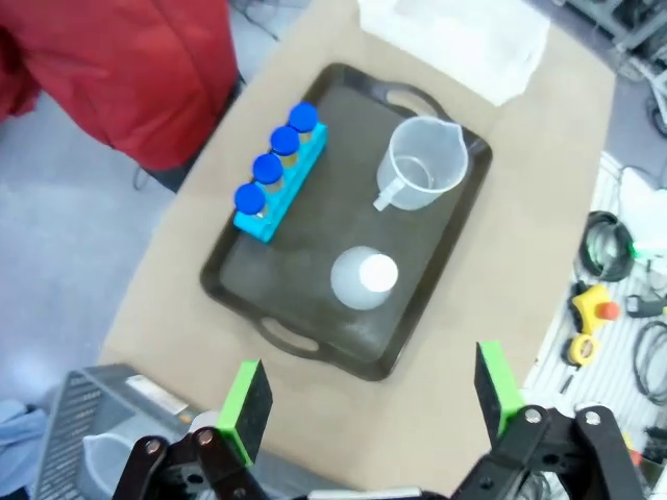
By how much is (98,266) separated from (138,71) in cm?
122.3

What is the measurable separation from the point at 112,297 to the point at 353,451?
1287 millimetres

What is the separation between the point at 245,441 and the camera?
104 millimetres

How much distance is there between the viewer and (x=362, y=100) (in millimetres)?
543

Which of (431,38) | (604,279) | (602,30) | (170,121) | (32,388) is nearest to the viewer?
(431,38)

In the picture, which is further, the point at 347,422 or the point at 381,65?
the point at 381,65

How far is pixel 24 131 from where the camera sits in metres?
1.402

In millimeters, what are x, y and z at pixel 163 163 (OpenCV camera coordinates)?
(-341, -182, 676)

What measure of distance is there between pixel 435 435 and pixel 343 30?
65.8 cm

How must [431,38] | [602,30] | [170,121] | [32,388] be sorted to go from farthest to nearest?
[602,30]
[32,388]
[170,121]
[431,38]

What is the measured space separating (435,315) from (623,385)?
0.601m

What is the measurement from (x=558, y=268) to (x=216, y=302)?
0.530 meters

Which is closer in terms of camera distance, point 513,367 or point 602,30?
point 513,367

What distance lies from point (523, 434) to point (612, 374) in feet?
2.817

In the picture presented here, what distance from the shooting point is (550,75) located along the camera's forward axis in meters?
0.578

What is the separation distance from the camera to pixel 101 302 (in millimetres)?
1355

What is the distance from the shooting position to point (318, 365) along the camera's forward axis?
0.507 m

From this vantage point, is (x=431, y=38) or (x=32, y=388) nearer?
(x=431, y=38)

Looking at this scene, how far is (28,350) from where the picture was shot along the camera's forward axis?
4.275 ft

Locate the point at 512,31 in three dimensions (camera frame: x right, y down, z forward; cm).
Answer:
(32.4, -41.5, 56.2)

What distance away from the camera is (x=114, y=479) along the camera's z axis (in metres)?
0.377

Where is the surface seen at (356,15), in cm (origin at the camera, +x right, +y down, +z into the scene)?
(3.4, -41.4, 56.0)

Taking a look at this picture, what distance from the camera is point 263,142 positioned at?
53.0 centimetres
